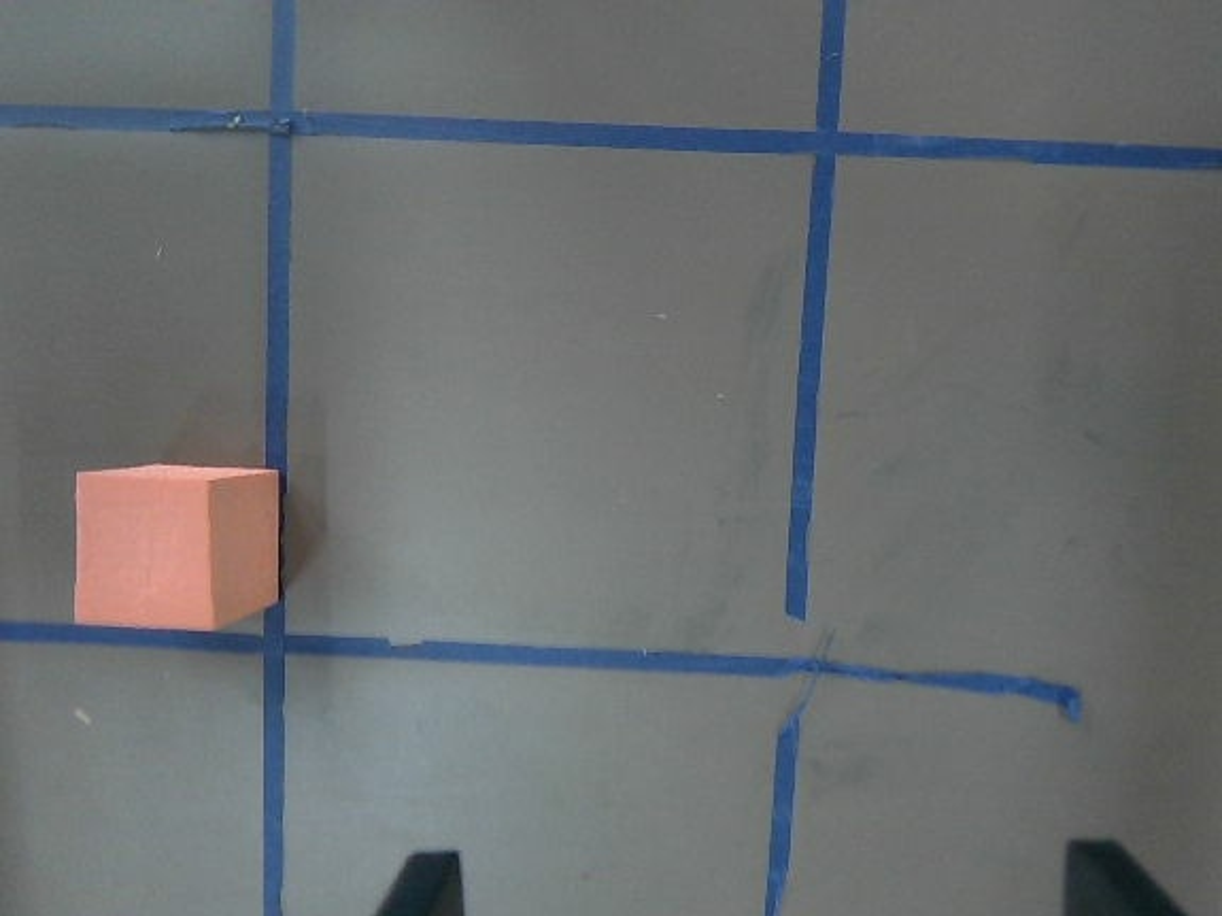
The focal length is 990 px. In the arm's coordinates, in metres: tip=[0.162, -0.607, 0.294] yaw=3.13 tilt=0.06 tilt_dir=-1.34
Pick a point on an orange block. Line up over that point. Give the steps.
Orange block: at (177, 543)
Going straight down, the gripper lands at: (725, 607)
Gap right in the image ≈ -0.224 m
Gap up in the image ≈ 0.040 m
Image right, in the arm's axes = (cos(yaw), sin(yaw)) = (cos(3.13), sin(3.13)) = (-1.000, 0.012)
Image up, in the arm's axes = (-sin(yaw), cos(yaw)) = (-0.012, -1.000)
Move = gap right · image right + gap up · image up = -0.224 · (-1.000, 0.012) + 0.040 · (-0.012, -1.000) = (0.224, -0.043) m
Target = tip + move = (0.162, -0.607) + (0.224, -0.043) = (0.386, -0.650) m
Distance to move = √(0.224² + (-0.043)²) = 0.228 m
Lined up before moving (within 0.02 m)? 0.228 ≥ 0.02, so no
